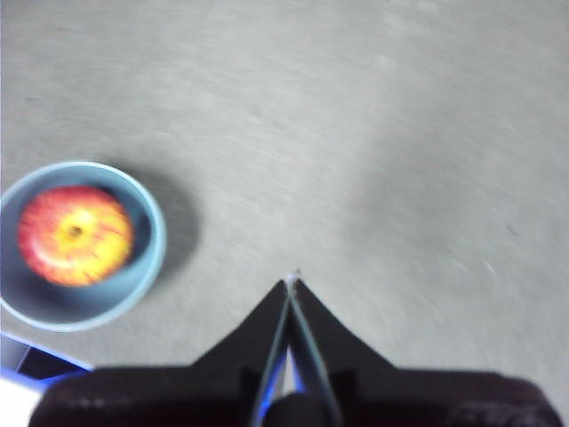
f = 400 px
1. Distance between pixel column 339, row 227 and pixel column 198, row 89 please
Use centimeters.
18.5
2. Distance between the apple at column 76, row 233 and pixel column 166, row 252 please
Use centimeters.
8.2
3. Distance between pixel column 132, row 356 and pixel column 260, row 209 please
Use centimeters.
16.1
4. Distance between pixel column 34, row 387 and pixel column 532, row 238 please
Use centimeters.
45.9
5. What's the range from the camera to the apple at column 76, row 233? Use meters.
0.281
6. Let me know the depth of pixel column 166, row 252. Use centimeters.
34.8
